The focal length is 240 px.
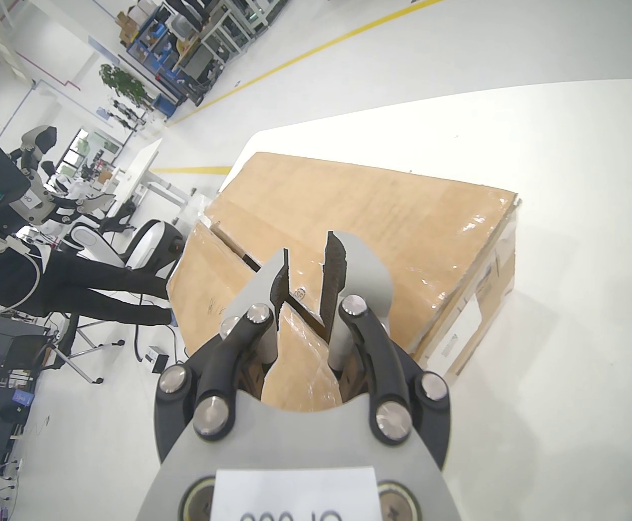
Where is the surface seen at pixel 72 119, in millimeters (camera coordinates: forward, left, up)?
(4445, 5148, 2972)

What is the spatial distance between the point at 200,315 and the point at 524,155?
1.357ft

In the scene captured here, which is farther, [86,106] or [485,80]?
[86,106]

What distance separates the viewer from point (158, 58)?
13.786 ft

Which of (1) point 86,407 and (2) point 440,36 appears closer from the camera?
(2) point 440,36

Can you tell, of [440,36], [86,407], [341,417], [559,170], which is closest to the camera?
[341,417]

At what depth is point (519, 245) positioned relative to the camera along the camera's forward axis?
24.9cm

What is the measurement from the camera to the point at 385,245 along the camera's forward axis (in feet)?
0.49

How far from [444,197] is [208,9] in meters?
5.95

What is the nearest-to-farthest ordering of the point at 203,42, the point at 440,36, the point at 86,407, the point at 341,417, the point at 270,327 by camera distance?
the point at 341,417 < the point at 270,327 < the point at 440,36 < the point at 86,407 < the point at 203,42

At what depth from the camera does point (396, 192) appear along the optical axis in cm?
16.3

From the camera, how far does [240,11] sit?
3.71 metres

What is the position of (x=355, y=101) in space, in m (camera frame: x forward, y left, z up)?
(1.561, -0.254, 1.055)

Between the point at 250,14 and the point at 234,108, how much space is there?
2448 mm

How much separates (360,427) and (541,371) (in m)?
0.24

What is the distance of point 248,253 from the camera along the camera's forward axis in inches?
8.73

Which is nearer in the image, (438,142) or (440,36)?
(438,142)

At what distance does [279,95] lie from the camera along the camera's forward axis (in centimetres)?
232.7

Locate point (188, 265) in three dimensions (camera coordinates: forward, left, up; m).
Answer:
(0.299, 0.165, -0.008)

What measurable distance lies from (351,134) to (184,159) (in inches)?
146.54

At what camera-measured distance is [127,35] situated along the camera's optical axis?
3.95 m

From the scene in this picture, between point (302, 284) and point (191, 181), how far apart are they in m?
3.17

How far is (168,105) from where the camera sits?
195.94 inches
